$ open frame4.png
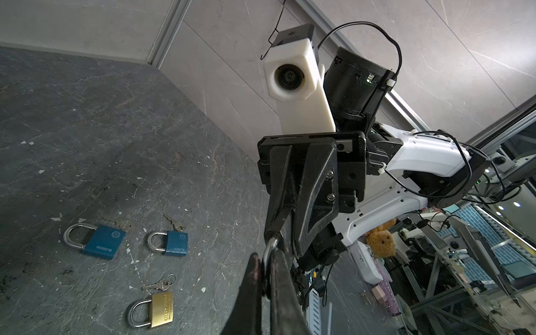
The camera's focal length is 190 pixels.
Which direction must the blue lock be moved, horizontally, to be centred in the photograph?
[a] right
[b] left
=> [a] right
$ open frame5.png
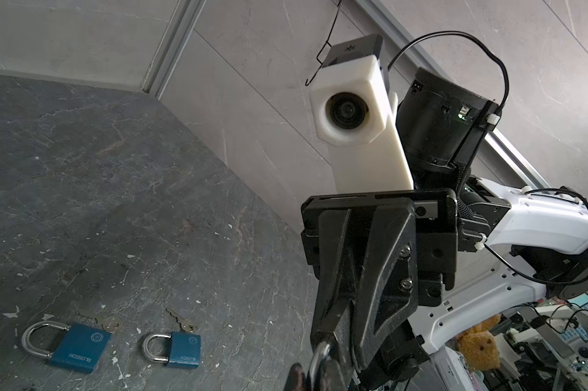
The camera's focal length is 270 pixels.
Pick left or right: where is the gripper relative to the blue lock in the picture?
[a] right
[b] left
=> [a] right
